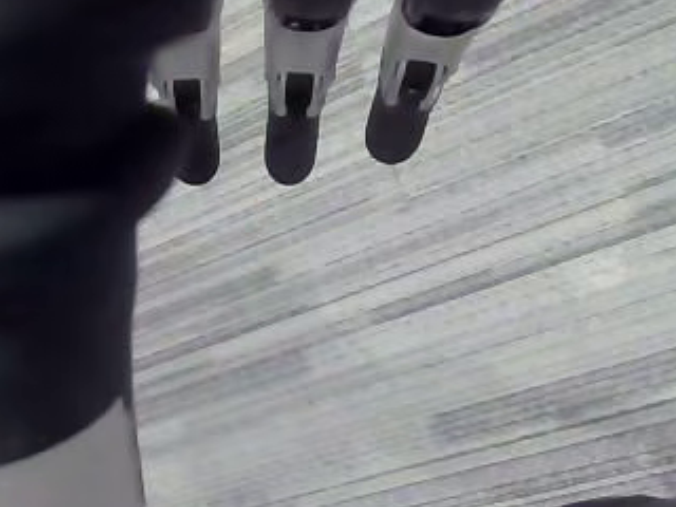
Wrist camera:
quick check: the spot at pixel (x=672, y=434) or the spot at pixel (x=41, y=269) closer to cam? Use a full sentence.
Between the spot at pixel (x=672, y=434) and the spot at pixel (x=41, y=269), the one closer to the camera is the spot at pixel (x=41, y=269).
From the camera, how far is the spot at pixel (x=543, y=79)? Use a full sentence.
The range from the camera to the spot at pixel (x=543, y=79) is 63.9 cm.
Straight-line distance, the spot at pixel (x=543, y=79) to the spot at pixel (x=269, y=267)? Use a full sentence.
Measured in 3D, the distance from the spot at pixel (x=543, y=79) to the spot at pixel (x=269, y=267) is 30.5 cm.
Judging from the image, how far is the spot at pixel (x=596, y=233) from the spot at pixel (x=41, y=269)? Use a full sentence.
Between the spot at pixel (x=596, y=233) and the spot at pixel (x=41, y=269), the distance is 60.4 cm.
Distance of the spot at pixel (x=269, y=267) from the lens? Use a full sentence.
Looking through the camera, the spot at pixel (x=269, y=267) is about 66.8 cm away.
